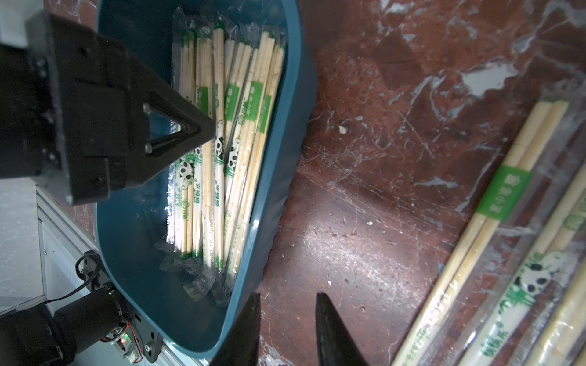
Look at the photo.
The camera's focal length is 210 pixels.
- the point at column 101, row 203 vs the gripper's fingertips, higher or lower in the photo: Higher.
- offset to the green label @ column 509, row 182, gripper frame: Right: 116 mm, up: 41 mm and forward: 35 mm.
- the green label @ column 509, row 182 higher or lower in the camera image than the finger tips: Higher.
